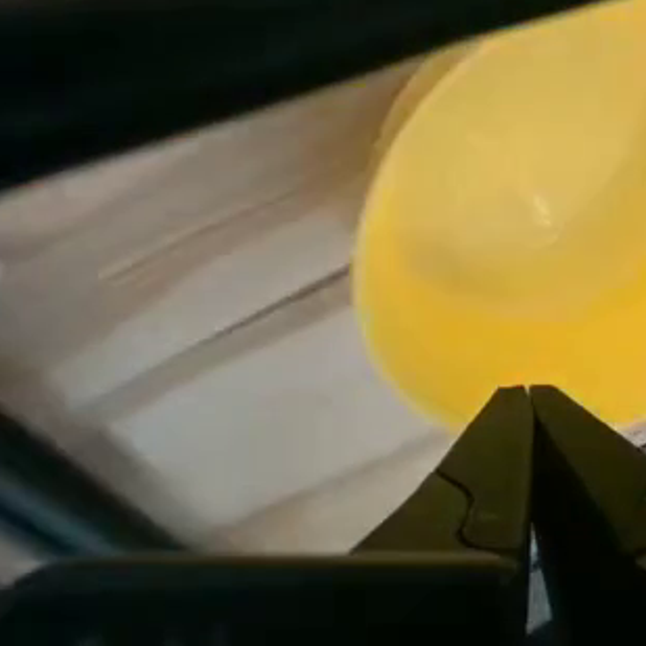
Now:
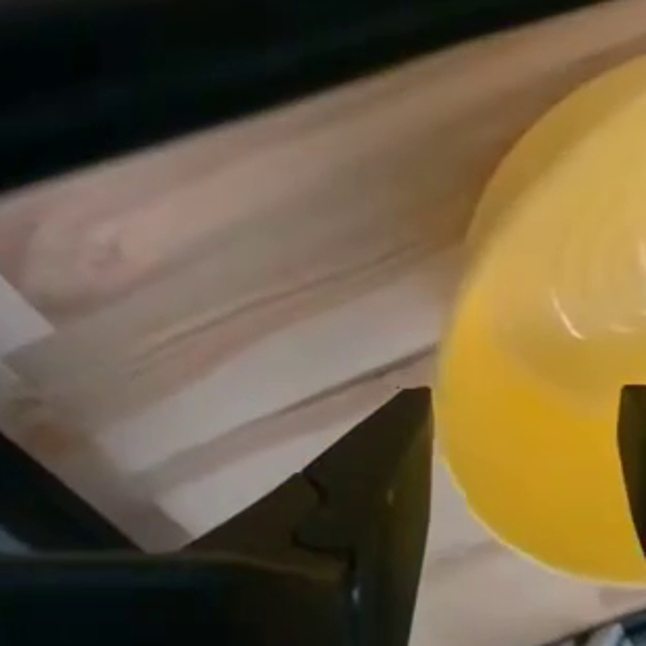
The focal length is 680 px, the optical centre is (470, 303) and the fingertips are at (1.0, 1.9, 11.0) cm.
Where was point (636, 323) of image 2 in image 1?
[529, 241]
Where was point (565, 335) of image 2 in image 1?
[465, 256]
